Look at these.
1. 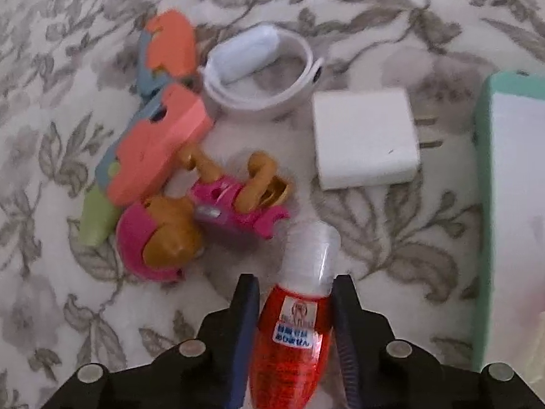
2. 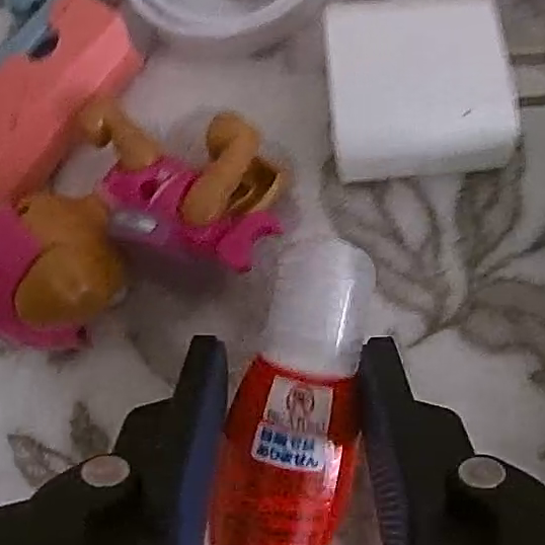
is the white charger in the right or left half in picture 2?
right
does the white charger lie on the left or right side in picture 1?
right
